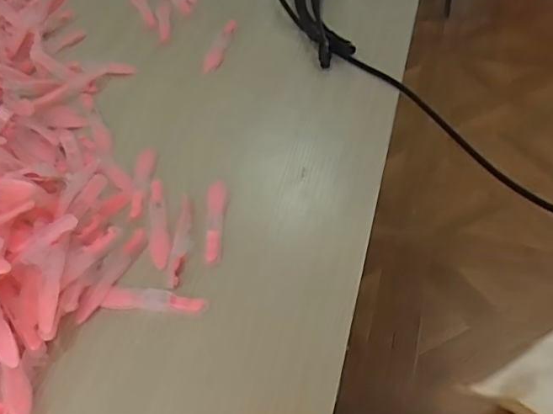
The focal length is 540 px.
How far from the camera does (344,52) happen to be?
1.707 ft

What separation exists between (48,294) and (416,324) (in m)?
0.962

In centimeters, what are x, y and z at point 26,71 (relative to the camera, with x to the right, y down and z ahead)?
(-24.4, -13.3, 50.2)

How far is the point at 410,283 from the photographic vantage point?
3.919ft

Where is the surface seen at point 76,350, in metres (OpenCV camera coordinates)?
(-0.127, 0.091, 0.325)

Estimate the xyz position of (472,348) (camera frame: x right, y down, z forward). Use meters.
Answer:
(0.391, 0.287, 1.124)

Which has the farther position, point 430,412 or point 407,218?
point 407,218

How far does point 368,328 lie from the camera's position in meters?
1.157

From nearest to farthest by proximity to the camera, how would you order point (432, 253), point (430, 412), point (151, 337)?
point (151, 337) < point (430, 412) < point (432, 253)

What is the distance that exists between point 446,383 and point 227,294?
0.875 m

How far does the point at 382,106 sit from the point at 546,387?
282 mm

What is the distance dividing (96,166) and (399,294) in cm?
89.3

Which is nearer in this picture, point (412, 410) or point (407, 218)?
point (412, 410)

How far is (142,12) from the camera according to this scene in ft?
1.934

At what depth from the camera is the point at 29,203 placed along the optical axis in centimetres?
31.7

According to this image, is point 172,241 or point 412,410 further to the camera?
point 412,410

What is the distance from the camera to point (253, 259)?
379 millimetres

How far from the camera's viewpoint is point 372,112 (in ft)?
1.686

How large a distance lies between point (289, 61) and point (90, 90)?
0.634 feet

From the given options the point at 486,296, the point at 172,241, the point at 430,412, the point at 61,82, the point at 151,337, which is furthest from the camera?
the point at 486,296

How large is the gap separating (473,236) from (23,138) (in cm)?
108.4

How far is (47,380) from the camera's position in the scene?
12.24 inches

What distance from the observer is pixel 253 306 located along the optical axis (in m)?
0.348
